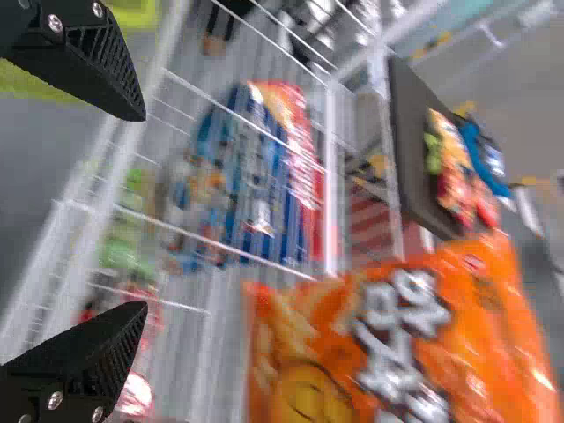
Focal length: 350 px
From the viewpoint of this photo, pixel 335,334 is 25 cm away.
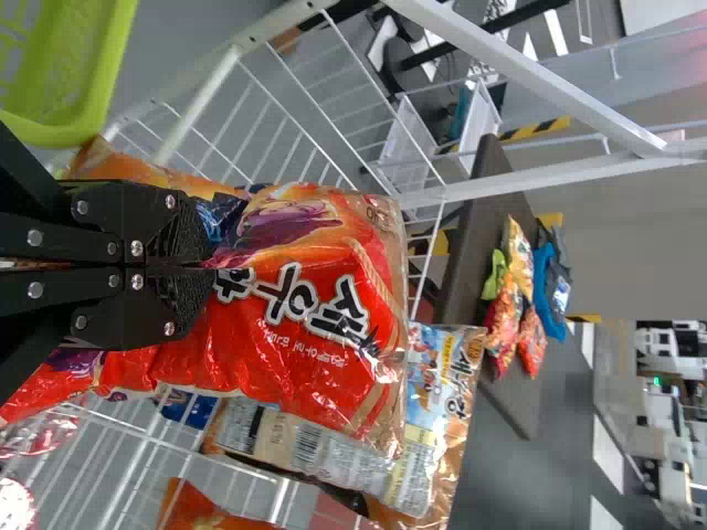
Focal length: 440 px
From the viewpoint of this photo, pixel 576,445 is 442 cm away.
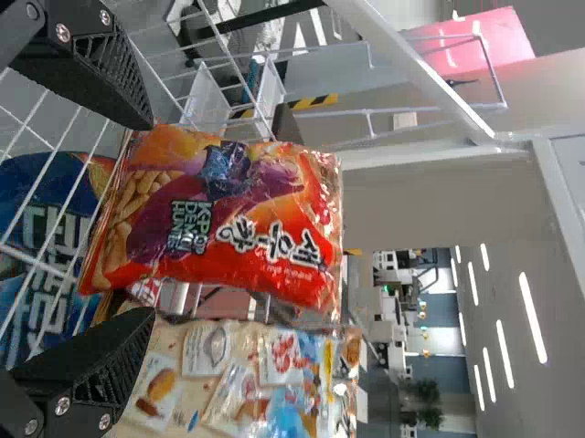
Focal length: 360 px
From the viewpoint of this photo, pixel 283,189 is 30 cm away.
